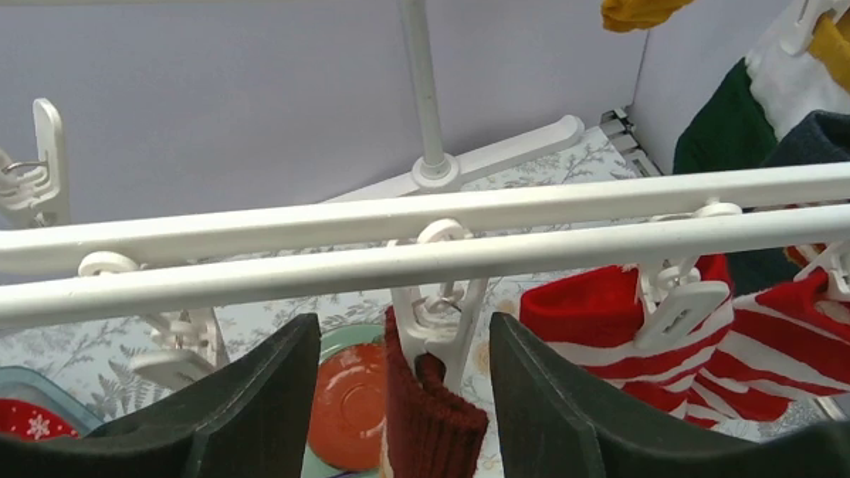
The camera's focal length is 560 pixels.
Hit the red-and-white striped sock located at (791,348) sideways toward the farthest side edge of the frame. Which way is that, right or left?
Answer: Left.
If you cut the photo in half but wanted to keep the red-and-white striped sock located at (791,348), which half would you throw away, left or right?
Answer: Left.
